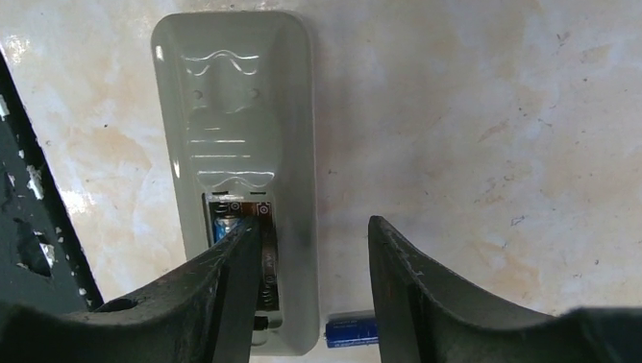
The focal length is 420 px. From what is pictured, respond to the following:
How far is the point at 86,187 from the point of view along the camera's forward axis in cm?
16.3

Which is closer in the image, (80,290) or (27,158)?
(27,158)

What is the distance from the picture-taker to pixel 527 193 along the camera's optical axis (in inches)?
6.18

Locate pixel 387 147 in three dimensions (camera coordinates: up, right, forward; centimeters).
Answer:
(1.3, 2.5, 15.2)

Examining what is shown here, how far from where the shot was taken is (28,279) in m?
0.179

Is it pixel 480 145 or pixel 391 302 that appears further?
pixel 480 145

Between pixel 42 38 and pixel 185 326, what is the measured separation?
0.127 metres

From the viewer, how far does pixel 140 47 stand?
0.141 metres

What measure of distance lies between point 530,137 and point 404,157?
46 mm

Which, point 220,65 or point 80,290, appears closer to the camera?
point 220,65

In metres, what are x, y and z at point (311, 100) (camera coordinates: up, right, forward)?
(0.027, -0.003, 0.140)

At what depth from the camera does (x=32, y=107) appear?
0.151 m

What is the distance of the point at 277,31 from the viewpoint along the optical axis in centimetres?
12.2

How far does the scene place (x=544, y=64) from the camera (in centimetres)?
13.8

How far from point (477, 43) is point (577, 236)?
8.9 centimetres

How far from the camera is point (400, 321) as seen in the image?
0.296 ft

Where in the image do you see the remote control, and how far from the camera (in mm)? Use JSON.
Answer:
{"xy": [235, 128], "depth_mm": 128}

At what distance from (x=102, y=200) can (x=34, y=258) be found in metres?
0.043
